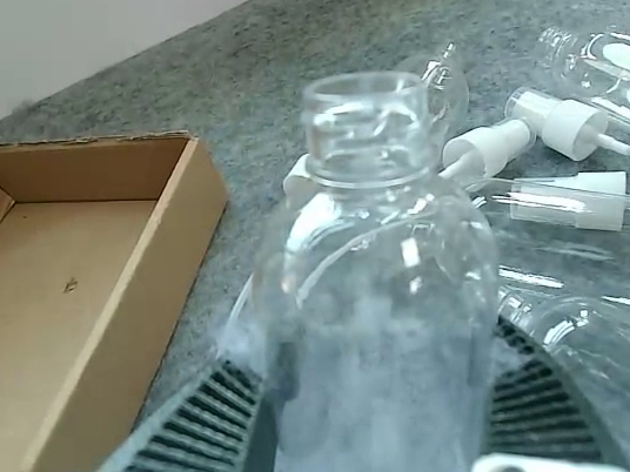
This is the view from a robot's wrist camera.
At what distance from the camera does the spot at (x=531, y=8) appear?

Its depth is about 31.4 cm.

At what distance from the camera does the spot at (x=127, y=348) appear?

Its depth is about 20.6 cm.

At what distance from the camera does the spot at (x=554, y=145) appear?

Its depth is about 23.2 cm.

